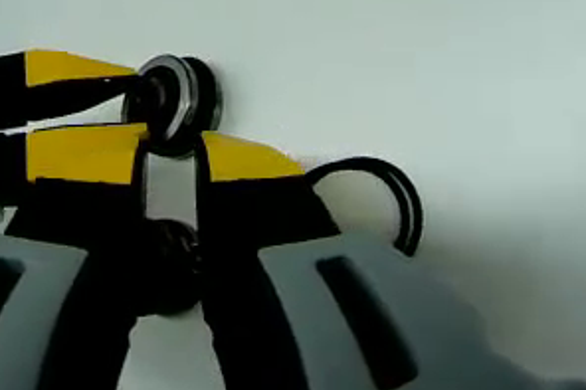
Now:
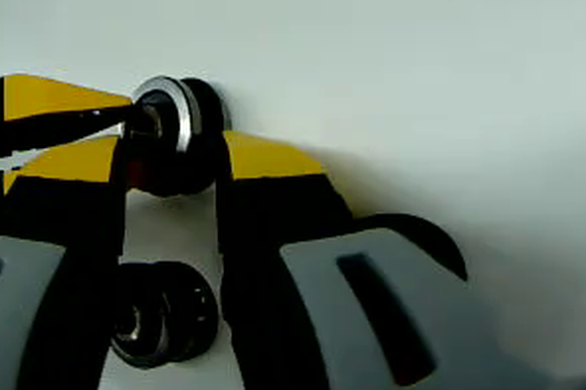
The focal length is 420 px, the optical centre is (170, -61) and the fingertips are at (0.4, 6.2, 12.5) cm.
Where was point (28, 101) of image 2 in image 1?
[48, 72]
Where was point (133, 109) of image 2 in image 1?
[140, 79]
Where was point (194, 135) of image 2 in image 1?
[191, 107]
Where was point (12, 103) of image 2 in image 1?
[33, 73]
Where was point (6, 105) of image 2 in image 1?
[28, 75]
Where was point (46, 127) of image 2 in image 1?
[64, 93]
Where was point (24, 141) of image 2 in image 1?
[45, 107]
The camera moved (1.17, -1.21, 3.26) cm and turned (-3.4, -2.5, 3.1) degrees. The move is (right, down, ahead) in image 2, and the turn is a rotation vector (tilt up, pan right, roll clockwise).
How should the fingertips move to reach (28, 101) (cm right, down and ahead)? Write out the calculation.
In image 1: (48, 72)
Lens distortion: too large to triangulate
Depth by eye ≈ 13.5 cm
Right of the camera ≈ -5.0 cm
Down from the camera ≈ 5.7 cm
From the fingertips = (right, down, depth) − fingertips = (-5.0, 5.7, 13.5) − (0.4, 6.2, 12.5) = (-5.4, -0.5, 1.0) cm
If I closed now, would that point be between the fingertips? no
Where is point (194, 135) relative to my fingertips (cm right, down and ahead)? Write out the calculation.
In image 1: (191, 107)
Lens distortion: too large to triangulate
Depth by eye ≈ 11.5 cm
Right of the camera ≈ 0.7 cm
Down from the camera ≈ 5.8 cm
From the fingertips = (right, down, depth) − fingertips = (0.7, 5.8, 11.5) − (0.4, 6.2, 12.5) = (0.3, -0.4, -1.0) cm
If I closed now, would that point be between the fingertips? yes
